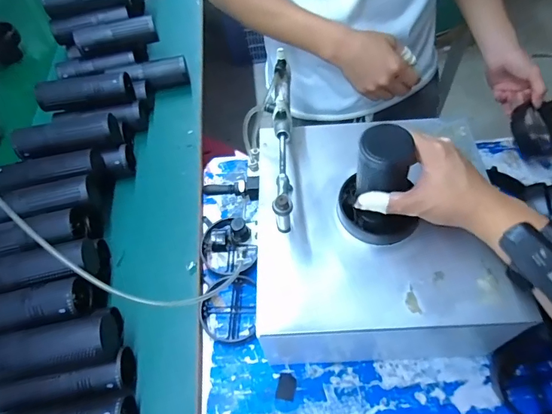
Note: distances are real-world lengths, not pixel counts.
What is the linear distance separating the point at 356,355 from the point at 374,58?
0.42m

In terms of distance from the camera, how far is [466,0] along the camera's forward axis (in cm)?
69.0

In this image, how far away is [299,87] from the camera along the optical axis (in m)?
0.71

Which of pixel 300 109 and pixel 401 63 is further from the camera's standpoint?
pixel 300 109

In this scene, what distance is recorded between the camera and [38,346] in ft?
1.67

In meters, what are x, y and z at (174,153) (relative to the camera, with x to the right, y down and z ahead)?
(-0.194, -0.103, 0.778)

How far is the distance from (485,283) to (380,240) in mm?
122

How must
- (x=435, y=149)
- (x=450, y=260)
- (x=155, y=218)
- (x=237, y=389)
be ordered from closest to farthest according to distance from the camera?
(x=435, y=149)
(x=450, y=260)
(x=237, y=389)
(x=155, y=218)

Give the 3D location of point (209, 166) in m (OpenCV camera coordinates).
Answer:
(-0.127, -0.077, 0.767)

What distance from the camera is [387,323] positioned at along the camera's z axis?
43.3 cm

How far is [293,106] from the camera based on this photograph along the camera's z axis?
738 millimetres

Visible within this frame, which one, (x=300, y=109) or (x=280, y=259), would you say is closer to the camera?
(x=280, y=259)

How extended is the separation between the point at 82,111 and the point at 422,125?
1.991ft

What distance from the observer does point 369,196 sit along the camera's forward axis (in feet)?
1.40

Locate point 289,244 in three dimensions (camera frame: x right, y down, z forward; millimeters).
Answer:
(17, 46, 492)

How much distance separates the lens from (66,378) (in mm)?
509

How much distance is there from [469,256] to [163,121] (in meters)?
0.64

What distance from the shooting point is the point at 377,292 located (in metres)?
0.45

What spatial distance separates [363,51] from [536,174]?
40.4 cm

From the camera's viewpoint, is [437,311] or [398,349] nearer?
[437,311]

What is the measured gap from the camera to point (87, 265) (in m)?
0.56

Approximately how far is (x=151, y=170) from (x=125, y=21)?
0.34m

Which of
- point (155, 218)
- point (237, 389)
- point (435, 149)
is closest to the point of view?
point (435, 149)
